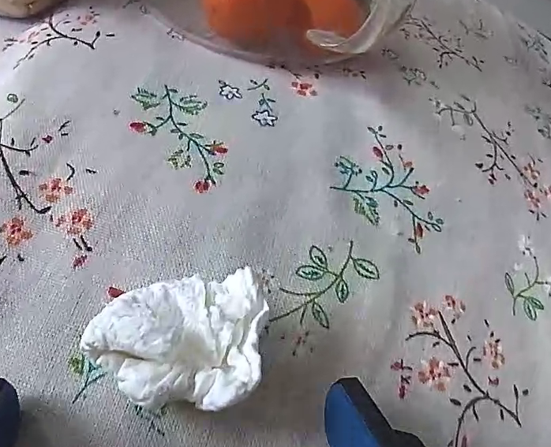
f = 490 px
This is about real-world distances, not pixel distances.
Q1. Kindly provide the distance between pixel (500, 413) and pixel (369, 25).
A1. 12.6 cm

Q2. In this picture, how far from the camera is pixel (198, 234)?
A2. 13.6 cm

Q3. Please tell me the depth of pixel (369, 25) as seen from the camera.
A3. 14.4 cm

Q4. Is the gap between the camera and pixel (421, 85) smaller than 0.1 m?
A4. No

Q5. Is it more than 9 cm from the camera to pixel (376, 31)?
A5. Yes

